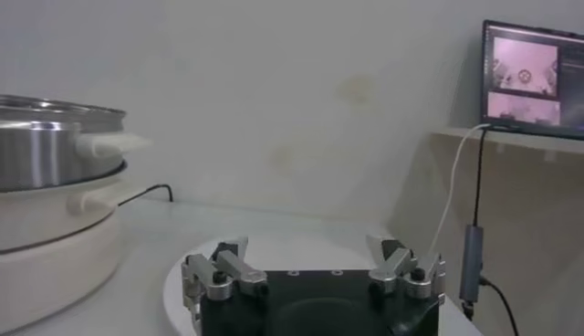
sensor-to-steamer seen at (x=46, y=146) distance (m): 0.28
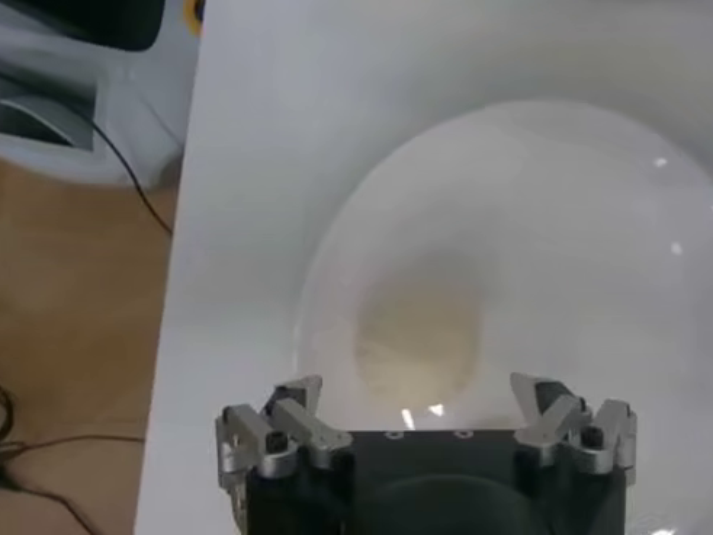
sensor-to-plate seen at (x=581, y=247) distance (m): 0.30
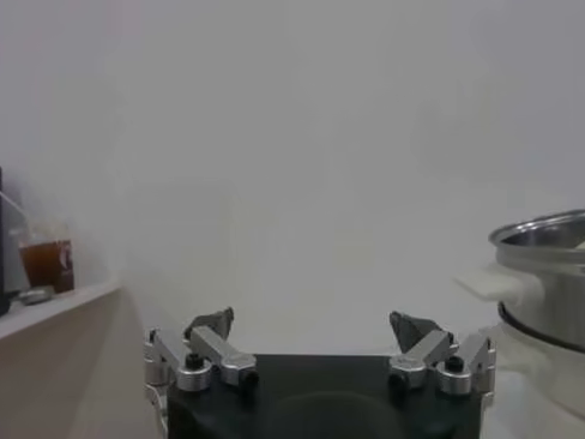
sensor-to-pixel (x=134, y=376) distance (m): 0.77
